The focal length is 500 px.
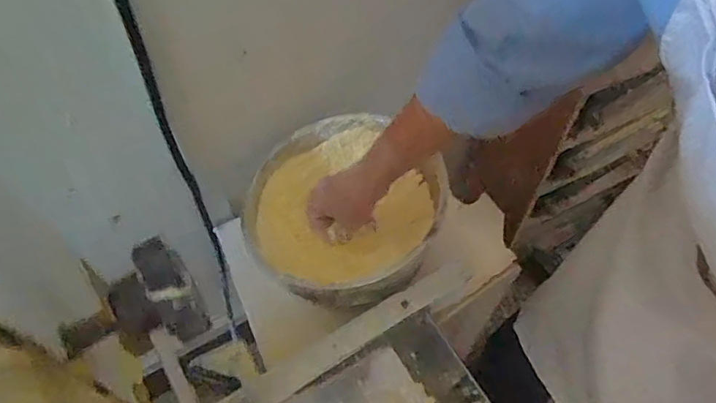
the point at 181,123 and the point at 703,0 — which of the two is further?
the point at 181,123

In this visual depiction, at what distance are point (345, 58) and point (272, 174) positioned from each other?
0.652 feet

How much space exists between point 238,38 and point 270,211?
0.850 feet

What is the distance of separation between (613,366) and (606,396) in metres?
0.05

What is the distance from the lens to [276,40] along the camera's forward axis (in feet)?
1.65

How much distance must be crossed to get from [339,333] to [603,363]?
0.34 m

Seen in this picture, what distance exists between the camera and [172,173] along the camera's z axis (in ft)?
2.11

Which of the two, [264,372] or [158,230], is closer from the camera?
[264,372]

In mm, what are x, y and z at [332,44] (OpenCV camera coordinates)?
(-29, -174, 548)

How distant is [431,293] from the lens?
595 millimetres

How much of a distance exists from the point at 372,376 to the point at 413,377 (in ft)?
0.16

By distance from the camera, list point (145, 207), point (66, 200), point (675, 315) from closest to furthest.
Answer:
point (675, 315) < point (66, 200) < point (145, 207)

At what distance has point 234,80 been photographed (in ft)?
1.78

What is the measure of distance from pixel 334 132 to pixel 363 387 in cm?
33.4

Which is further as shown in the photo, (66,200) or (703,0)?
(66,200)

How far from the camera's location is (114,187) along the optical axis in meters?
0.61

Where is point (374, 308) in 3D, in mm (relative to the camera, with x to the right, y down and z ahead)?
(19, 127, 587)

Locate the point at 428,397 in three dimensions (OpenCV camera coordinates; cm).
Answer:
(8.0, 22.6, 57.1)

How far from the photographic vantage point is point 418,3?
1.779 ft

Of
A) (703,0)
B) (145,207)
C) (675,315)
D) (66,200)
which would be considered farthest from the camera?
(145,207)

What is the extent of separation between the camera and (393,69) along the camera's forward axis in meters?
0.61

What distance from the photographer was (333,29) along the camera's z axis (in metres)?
0.53

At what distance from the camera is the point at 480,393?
0.54 m
